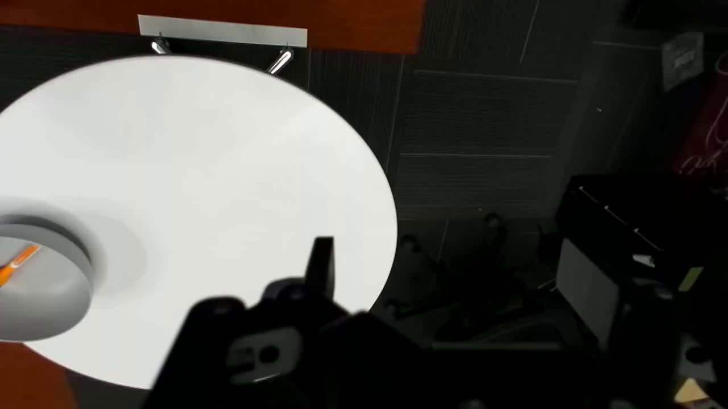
1. Judging from the image, how far is the big round white table at x=227, y=147 from the point at x=484, y=232?
Options: 2877 millimeters | 1651 millimeters | 947 millimeters
1651 millimeters
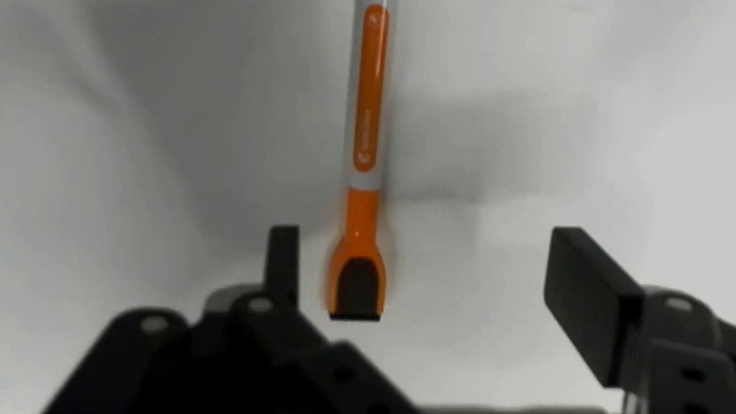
2. Judging from the image, how far is the marker at x=370, y=80 from the orange strip at x=367, y=121? A rough figure will do.
12 millimeters
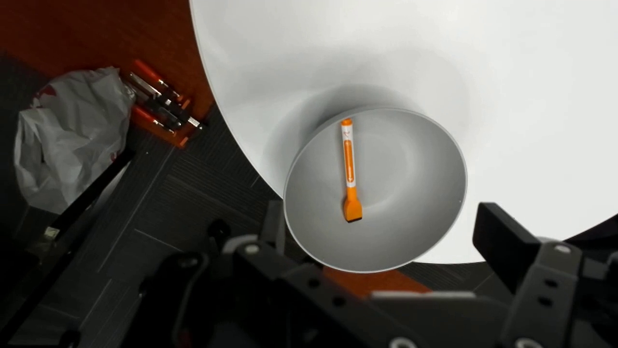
3. Judging from the image, how far is the point at x=555, y=319 from the white plastic bag at x=73, y=137?
Options: 961 millimeters | 4314 millimeters | 2615 millimeters | 1585 millimeters
961 millimeters
